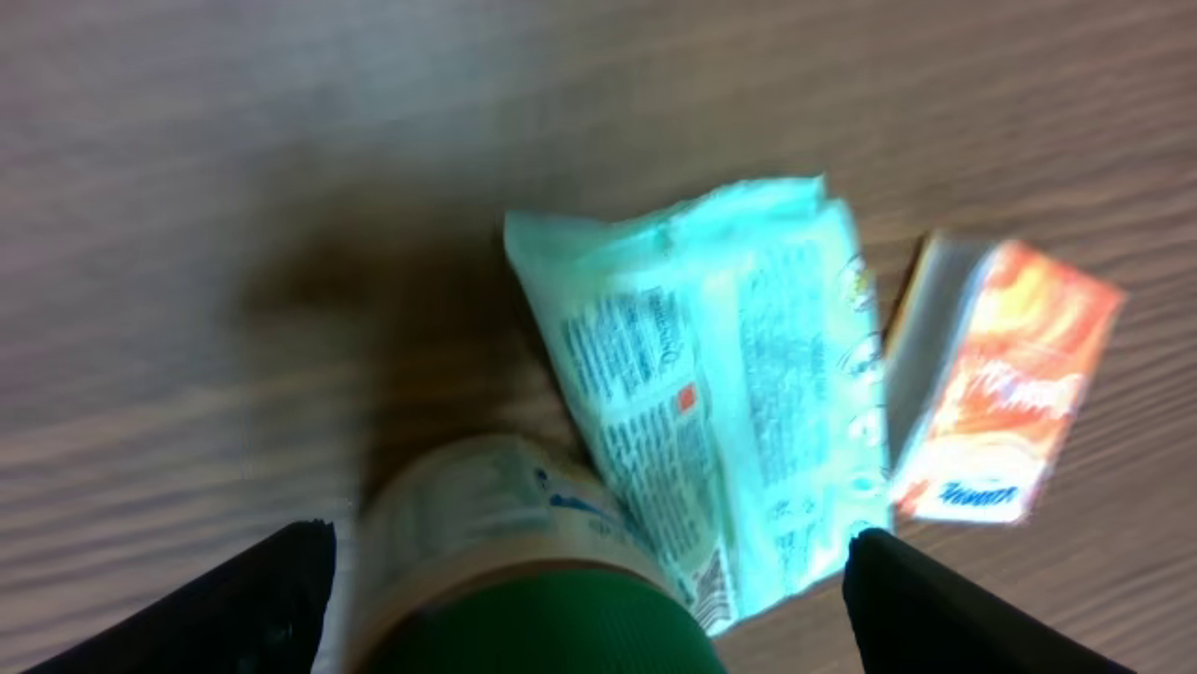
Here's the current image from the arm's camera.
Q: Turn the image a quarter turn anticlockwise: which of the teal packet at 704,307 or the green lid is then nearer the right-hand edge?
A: The green lid.
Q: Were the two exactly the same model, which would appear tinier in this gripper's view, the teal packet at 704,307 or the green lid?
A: The teal packet.
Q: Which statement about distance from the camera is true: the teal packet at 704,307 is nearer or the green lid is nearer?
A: The green lid is nearer.
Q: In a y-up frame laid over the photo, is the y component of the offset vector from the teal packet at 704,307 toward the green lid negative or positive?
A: Negative.
